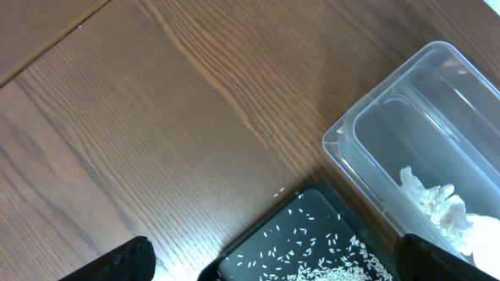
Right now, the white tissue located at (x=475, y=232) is 30.5 centimetres from the gripper tips.
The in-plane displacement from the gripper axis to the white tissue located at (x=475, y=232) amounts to 22.2 centimetres to the right and 13.6 centimetres down.
